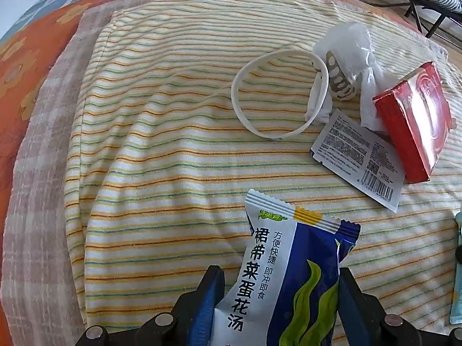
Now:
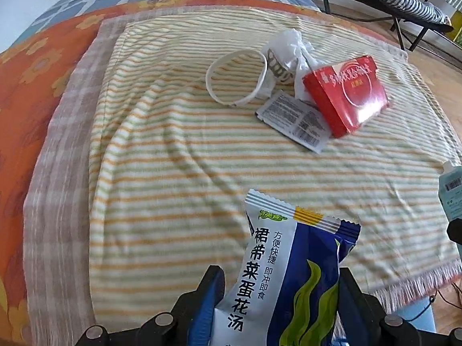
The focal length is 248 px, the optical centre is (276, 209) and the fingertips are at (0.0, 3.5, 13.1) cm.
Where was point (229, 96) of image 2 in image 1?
[265, 121]
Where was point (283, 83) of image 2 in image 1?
[340, 100]
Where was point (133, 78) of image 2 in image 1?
[120, 91]
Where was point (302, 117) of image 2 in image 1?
[369, 153]
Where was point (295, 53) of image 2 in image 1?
[368, 61]
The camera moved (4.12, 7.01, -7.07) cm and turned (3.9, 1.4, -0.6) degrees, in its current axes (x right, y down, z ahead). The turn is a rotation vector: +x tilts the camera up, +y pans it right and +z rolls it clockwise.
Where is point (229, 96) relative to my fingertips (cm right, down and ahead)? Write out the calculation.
Same point in image 1: (265, 121)
Lens distortion: too large to triangulate
Estimated depth ≈ 24.5 cm
Right of the camera ≈ -5.1 cm
Down from the camera ≈ -12.2 cm
Offset = (right, down, depth) − fingertips = (-5.1, -12.2, 24.5) − (0.0, 3.5, 13.1) = (-5.1, -15.7, 11.4) cm
If I closed now, would that point be between the fingertips? no
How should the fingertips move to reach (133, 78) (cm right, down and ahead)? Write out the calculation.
Same point in image 1: (120, 91)
Lens distortion: too large to triangulate
Estimated depth ≈ 22.5 cm
Right of the camera ≈ -16.8 cm
Down from the camera ≈ -15.3 cm
Offset = (right, down, depth) − fingertips = (-16.8, -15.3, 22.5) − (0.0, 3.5, 13.1) = (-16.8, -18.8, 9.4) cm
If I closed now, would that point be between the fingertips? no
